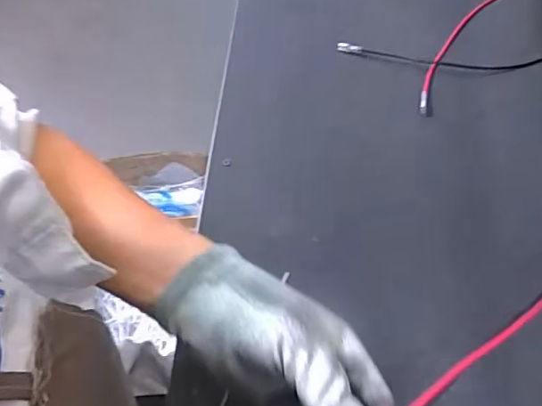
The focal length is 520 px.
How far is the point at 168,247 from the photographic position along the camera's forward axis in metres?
0.322

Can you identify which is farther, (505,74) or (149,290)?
(505,74)

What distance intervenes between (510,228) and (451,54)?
0.628ft

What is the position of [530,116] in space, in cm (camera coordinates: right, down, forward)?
(25.1, -8.4, 48.8)

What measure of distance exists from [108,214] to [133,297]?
0.055m

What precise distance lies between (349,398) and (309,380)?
0.076 ft

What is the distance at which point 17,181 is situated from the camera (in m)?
0.209

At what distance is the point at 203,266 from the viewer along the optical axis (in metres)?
0.308

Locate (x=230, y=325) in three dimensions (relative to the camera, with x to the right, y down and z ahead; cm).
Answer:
(-2.2, 6.8, 29.0)

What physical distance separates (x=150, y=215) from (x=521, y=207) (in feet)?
1.066

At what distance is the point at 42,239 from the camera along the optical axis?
223mm

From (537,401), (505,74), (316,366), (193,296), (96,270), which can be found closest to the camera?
(96,270)

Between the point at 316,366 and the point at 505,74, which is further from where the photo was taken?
the point at 505,74

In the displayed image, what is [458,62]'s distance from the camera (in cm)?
52.0

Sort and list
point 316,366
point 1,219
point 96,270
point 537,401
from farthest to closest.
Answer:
point 537,401 > point 316,366 > point 96,270 > point 1,219

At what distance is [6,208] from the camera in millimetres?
208

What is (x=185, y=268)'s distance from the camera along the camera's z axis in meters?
0.313

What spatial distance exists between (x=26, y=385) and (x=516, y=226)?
40.5 cm

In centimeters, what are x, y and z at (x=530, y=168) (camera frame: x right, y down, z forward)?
(24.0, -3.2, 46.8)

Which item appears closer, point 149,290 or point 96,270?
point 96,270

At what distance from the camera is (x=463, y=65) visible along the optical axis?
20.47 inches

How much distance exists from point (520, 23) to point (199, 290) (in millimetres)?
467

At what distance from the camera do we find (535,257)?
0.436 meters
